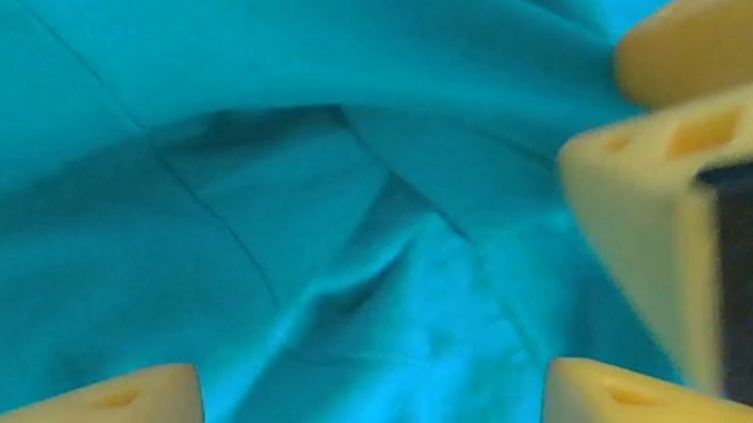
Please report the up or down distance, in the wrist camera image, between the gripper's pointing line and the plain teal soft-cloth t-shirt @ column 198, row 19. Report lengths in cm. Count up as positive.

2.8

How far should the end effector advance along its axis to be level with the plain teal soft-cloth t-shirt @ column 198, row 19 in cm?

7.8

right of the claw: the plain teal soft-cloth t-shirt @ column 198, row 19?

nope

